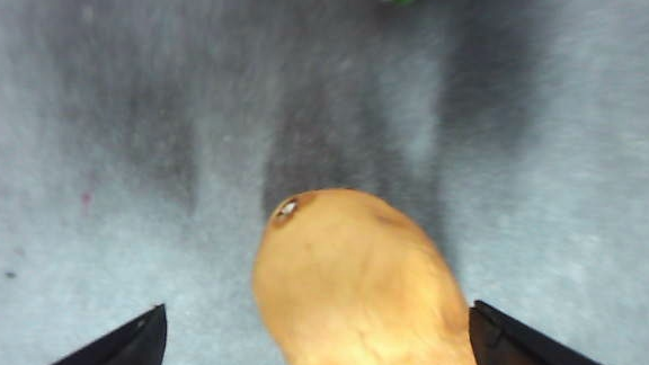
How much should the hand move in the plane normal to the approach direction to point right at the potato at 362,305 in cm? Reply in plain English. It needs 1.1 cm right and 0.5 cm up.
